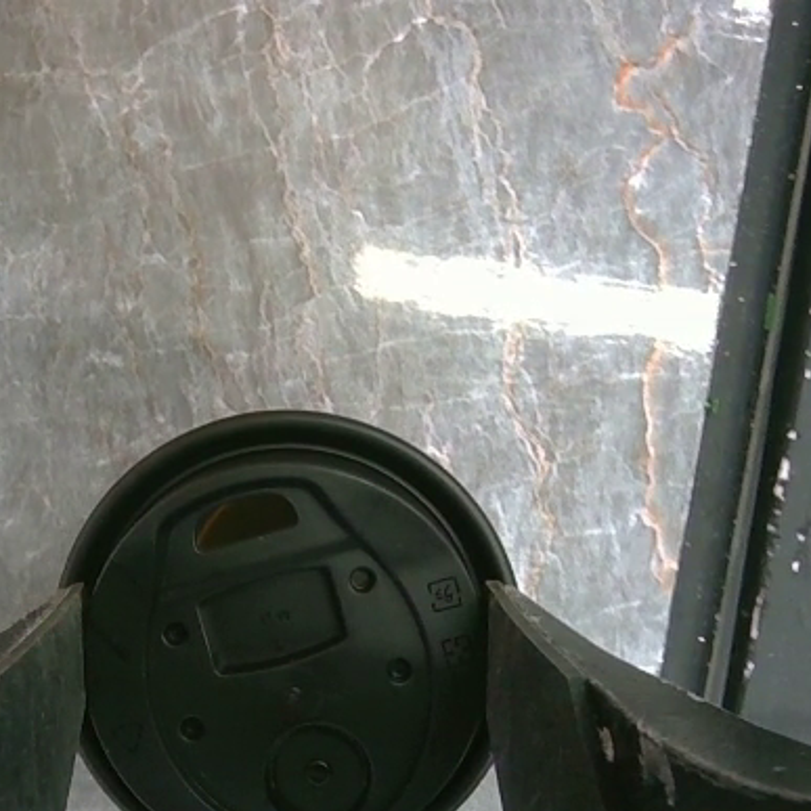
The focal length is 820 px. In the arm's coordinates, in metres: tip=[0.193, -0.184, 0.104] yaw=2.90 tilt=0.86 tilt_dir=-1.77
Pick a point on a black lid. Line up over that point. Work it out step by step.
Black lid: pixel (288, 566)
Where the gripper would land: (288, 608)
Gap right in the image ≈ 0.000 m
Gap up in the image ≈ 0.007 m
Image right, in the arm's axes = (cos(yaw), sin(yaw)) = (cos(2.90), sin(2.90)) = (-0.971, 0.239)
Image up, in the arm's axes = (-sin(yaw), cos(yaw)) = (-0.239, -0.971)
Move = gap right * image right + gap up * image up = 0.000 * (-0.971, 0.239) + 0.007 * (-0.239, -0.971) = (-0.002, -0.007) m
Target = tip + move = (0.193, -0.184) + (-0.002, -0.007) = (0.191, -0.191) m
Distance to move = sqrt((-0.002)^2 + (-0.007)^2) = 0.007 m
Lined up already (within 0.02 m)? 0.007 < 0.02, so yes
